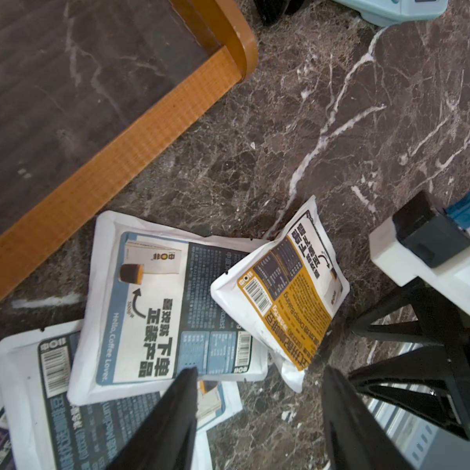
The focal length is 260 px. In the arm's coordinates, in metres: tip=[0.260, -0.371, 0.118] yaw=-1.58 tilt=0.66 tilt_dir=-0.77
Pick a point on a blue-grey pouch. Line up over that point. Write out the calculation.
Blue-grey pouch: pixel (154, 305)
Where the gripper would land: (200, 318)
Gap right in the image ≈ -0.028 m
Gap up in the image ≈ 0.012 m
Image right, in the arm's axes = (cos(yaw), sin(yaw)) = (cos(-1.58), sin(-1.58)) = (-0.009, -1.000)
Image up, in the arm's axes = (-sin(yaw), cos(yaw)) = (1.000, -0.009)
Move = gap right * image right + gap up * image up = -0.028 * (-0.009, -1.000) + 0.012 * (1.000, -0.009) = (0.012, 0.028) m
Goal = tip + move = (0.260, -0.371) + (0.012, 0.028) = (0.272, -0.343) m
Distance to move = sqrt(0.012^2 + 0.028^2) = 0.030 m
Lined up before moving (within 0.02 m)? 0.030 >= 0.02, so no
